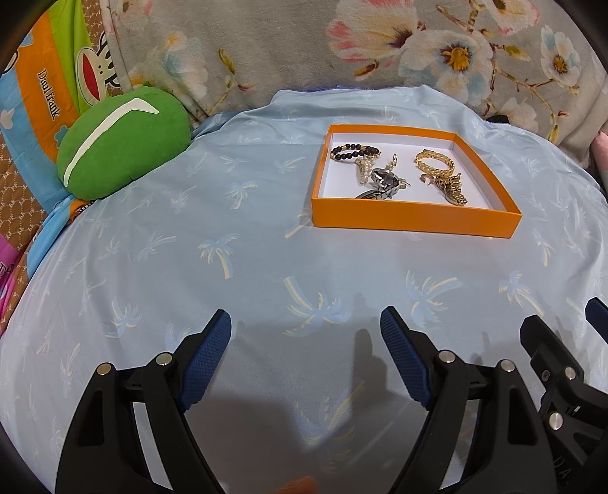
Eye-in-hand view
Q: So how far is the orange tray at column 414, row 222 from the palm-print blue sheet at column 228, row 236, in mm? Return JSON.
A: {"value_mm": 168}
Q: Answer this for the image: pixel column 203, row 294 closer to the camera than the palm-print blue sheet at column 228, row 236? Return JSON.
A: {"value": true}
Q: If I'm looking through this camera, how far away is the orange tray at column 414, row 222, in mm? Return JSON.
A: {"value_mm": 183}
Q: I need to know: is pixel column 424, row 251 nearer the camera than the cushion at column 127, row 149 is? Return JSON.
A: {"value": true}
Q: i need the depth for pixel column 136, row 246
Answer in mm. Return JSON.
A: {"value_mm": 220}
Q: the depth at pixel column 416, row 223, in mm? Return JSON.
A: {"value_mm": 183}
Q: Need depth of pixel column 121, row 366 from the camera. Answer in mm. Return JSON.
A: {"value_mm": 120}
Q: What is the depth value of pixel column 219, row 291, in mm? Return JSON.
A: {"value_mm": 168}
